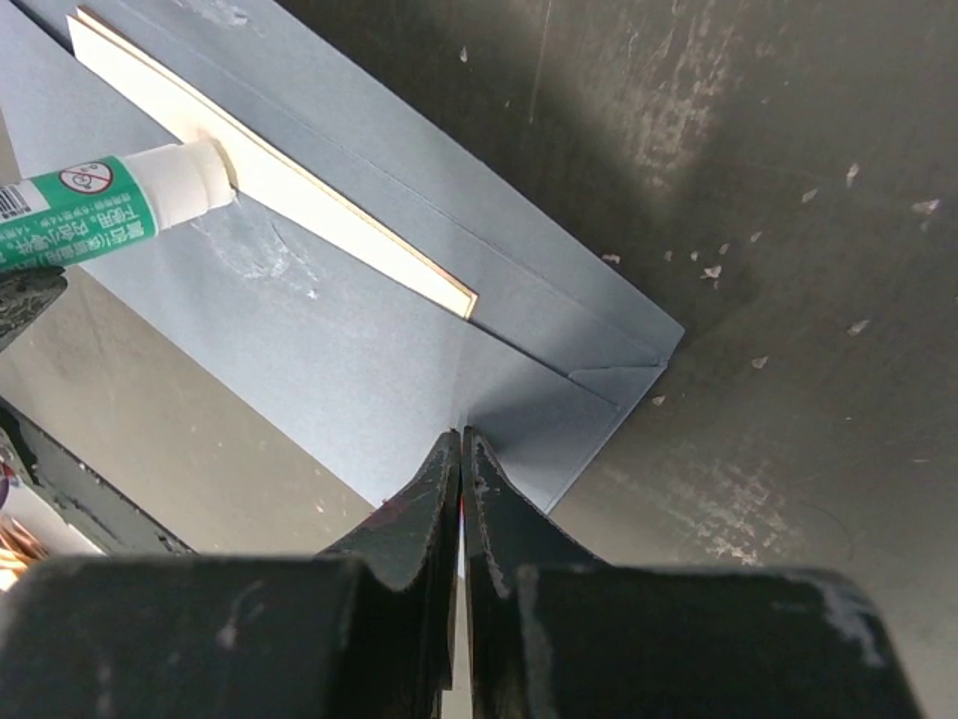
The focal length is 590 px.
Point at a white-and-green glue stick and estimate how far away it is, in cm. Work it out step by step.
Position in the image: (105, 202)
Edges: (99, 159), (122, 246)
Apparent span = √((122 - 99)² + (246 - 159)²) = 90 px
Real span ≈ 1.9 cm
Distance = focal length · real span / apparent span = 590 · 1.9 / 90 = 12.5 cm
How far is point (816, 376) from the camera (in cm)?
9.6
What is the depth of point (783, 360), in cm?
9.8
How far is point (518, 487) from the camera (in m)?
0.150
